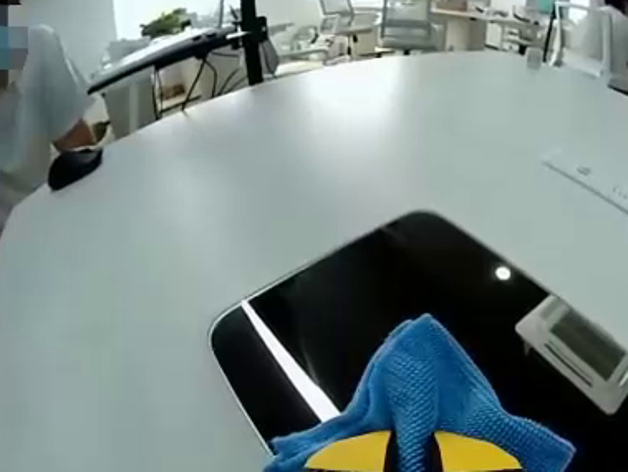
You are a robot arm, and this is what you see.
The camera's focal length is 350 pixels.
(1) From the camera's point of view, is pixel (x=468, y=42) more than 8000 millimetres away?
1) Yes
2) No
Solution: 2
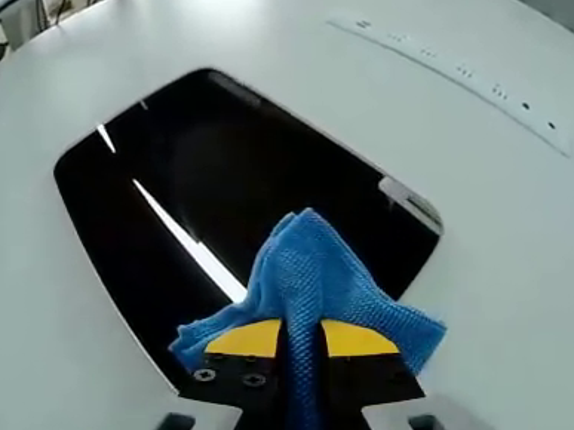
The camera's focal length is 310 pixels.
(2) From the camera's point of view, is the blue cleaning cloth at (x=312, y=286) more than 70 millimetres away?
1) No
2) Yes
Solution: 2
